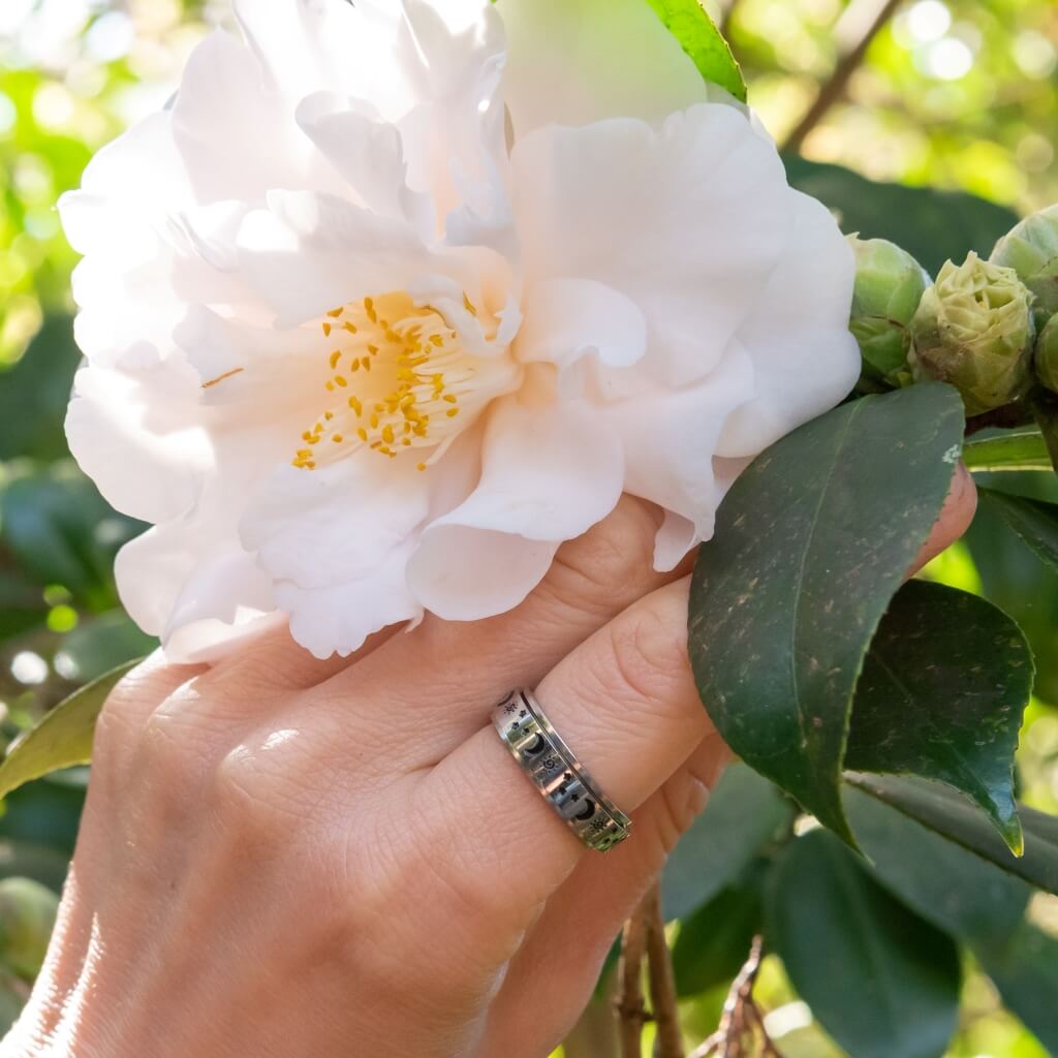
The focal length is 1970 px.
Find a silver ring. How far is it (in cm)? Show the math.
Position in the image: (558, 773)
Opposite edges: (502, 701), (615, 844)
Span in the image = √((615 − 502)² + (844 − 701)²) = 182 px
Real span ≈ 2.1 cm
Distance = focal length × real span / span in the image = 1970 × 2.1 / 182 = 22.7 cm
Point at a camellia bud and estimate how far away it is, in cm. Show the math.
Position in the image: (974, 334)
Opposite edges: (966, 259), (985, 409)
Span in the image = √((985 − 966)² + (409 − 259)²) = 151 px
Real span ≈ 1.7 cm
Distance = focal length × real span / span in the image = 1970 × 1.7 / 151 = 22.2 cm
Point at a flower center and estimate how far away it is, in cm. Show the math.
Position in the image: (396, 380)
Opposite edges: (292, 460), (505, 356)
Span in the image = √((505 − 292)² + (460 − 356)²) = 237 px
Real span ≈ 2.9 cm
Distance = focal length × real span / span in the image = 1970 × 2.9 / 237 = 24.1 cm
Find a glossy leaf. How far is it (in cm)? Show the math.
Position in the image: (816, 581)
Opposite edges: (746, 761), (889, 394)
Span in the image = √((889 − 746)² + (761 − 394)²) = 394 px
Real span ≈ 4.2 cm
Distance = focal length × real span / span in the image = 1970 × 4.2 / 394 = 21.0 cm
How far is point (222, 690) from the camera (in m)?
0.26
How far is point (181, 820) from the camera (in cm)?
26.1
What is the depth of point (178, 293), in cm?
23.7
